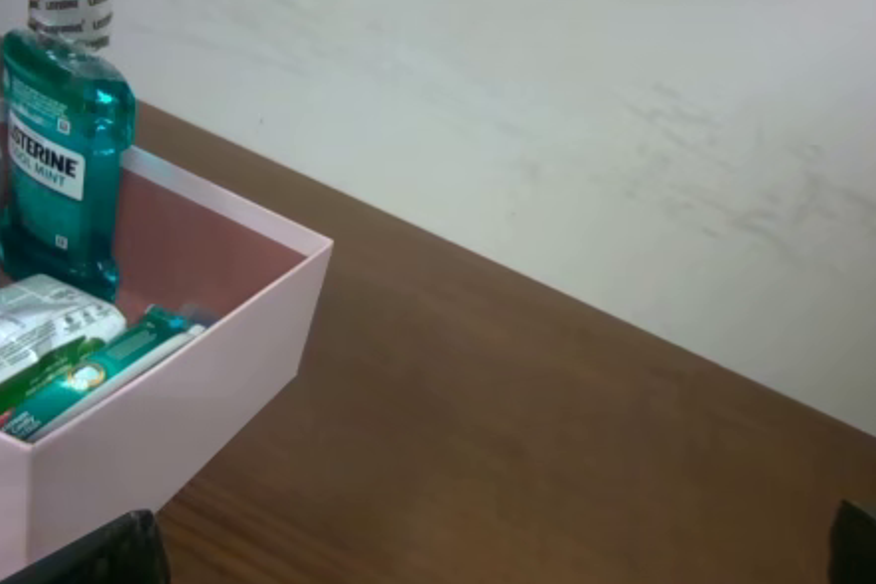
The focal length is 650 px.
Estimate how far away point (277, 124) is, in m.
0.637
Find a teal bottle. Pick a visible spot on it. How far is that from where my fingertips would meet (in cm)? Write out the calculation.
Where the fingertips would meet: pixel (473, 546), depth ≈ 9.5 cm
Teal bottle: pixel (68, 94), depth ≈ 29.5 cm
Ahead = object depth - fingertip depth = 29.5 - 9.5 = 20.0 cm
Right of the fingertips ≈ -18.7 cm
Down from the fingertips ≈ -13.5 cm
Distance = √(ahead² + right² + down²) = √(20.0² + (-18.7)² + (-13.5)²) = 30.5 cm
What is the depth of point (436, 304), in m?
0.523
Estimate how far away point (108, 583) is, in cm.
8.0
